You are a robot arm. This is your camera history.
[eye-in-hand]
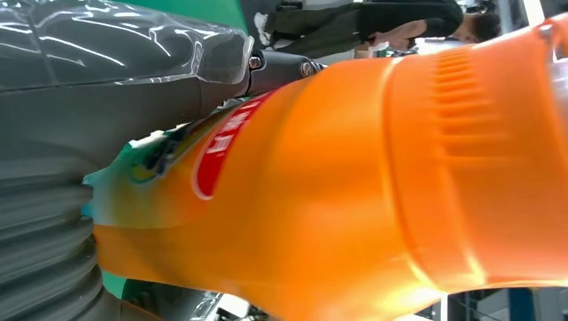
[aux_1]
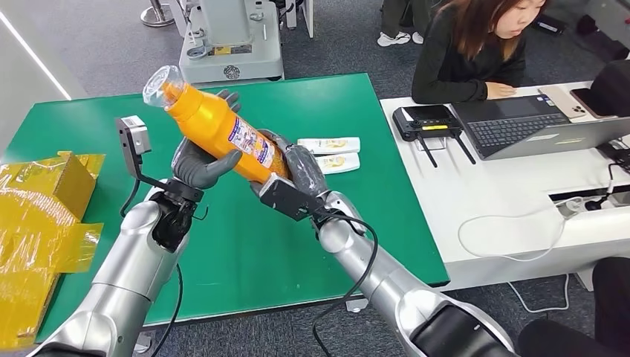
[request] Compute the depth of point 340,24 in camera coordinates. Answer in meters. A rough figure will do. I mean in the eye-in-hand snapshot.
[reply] 1.6
